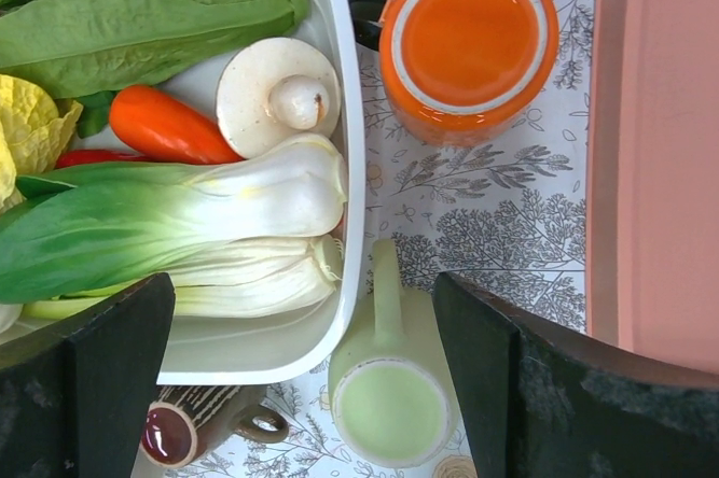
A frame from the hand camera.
Should a person facing the camera turn right to look at the brown striped mug at (197, 413)?
Answer: Yes.
To close the horizontal gap between the brown striped mug at (197, 413) and the gripper by moving only the brown striped mug at (197, 413), should it be shifted right or left?
Answer: Right.
For a loop over y counting up from 0 in top-left-origin pixel coordinates, which is reached first, the pale green mug at (393, 407) or the orange mug at (464, 33)?
Answer: The orange mug.
Zoomed in at the bottom of this image and scrolling up, which of the brown striped mug at (197, 413) or the orange mug at (464, 33) comes into view first?
Answer: The brown striped mug.
